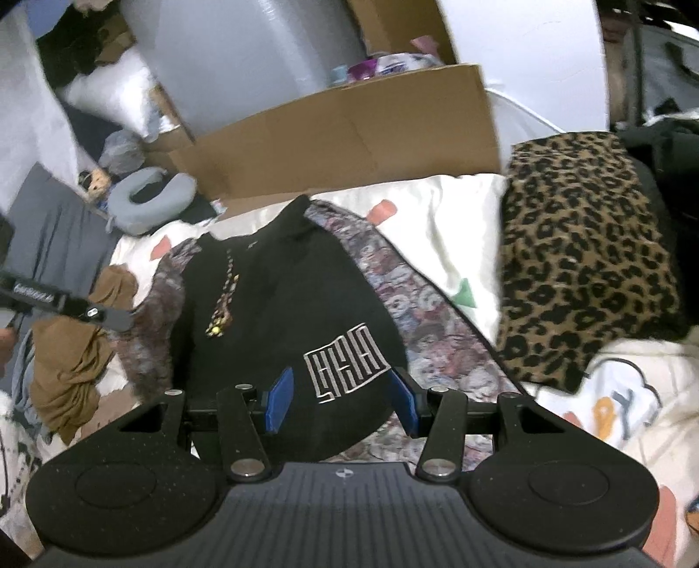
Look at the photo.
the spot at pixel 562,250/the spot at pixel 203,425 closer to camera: the spot at pixel 203,425
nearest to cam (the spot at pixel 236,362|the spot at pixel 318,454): the spot at pixel 318,454
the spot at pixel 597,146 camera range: 13 inches
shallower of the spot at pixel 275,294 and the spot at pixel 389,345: the spot at pixel 389,345
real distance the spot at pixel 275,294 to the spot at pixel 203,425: 16 inches
